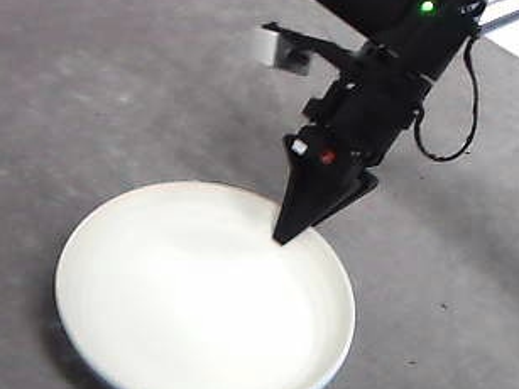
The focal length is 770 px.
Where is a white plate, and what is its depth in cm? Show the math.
Pixel: (212, 325)
Opposite edges: (58, 305), (354, 305)
Size in pixels = 354 - 58 = 296 px
Actual size ≈ 21.6 cm
Depth = focal length × actual size / size in pixels = 770 × 21.6 / 296 = 56.2 cm
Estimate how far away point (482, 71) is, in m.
0.999
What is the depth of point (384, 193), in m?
0.760
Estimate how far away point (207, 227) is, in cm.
61.1
